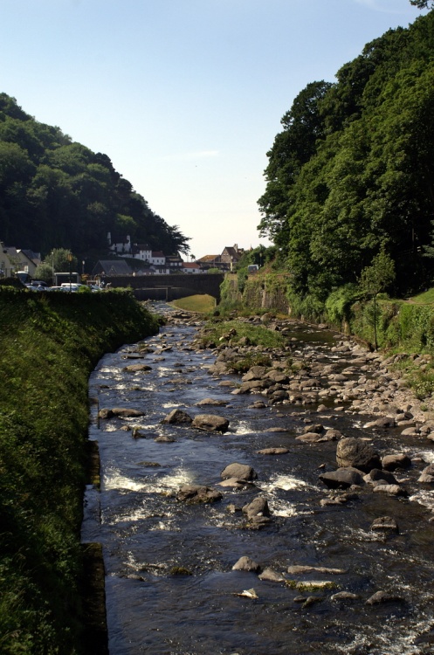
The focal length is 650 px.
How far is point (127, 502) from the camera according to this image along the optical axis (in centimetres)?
1861

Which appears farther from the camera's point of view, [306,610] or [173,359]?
[173,359]

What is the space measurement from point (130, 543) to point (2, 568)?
5480 mm

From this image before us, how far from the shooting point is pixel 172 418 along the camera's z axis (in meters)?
28.6

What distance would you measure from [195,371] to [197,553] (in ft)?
95.2

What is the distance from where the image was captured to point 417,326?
41562 mm

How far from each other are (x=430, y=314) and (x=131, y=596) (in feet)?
102

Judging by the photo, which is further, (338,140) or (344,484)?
(338,140)

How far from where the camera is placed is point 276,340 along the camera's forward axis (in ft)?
185

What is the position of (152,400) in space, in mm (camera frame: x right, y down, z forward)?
(-3361, 3792, 33750)

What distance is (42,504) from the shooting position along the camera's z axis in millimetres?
14844

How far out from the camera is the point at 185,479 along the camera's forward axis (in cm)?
2088

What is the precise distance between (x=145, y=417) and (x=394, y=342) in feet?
76.5

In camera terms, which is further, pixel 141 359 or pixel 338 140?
pixel 338 140

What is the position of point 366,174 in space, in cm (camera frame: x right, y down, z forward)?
(1340, -1376, 5825)

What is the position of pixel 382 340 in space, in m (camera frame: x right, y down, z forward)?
(12.55, 0.96, 49.34)

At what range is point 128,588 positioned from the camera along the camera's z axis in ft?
45.2

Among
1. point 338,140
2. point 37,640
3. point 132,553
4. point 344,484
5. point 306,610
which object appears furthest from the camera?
point 338,140

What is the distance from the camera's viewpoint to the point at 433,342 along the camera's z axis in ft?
125

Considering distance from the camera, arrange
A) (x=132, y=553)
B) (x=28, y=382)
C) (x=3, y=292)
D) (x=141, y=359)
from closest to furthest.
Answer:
(x=132, y=553), (x=28, y=382), (x=3, y=292), (x=141, y=359)

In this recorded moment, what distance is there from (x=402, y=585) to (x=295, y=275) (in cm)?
6431

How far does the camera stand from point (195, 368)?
45594 millimetres

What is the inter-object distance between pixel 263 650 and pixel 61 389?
58.5 feet
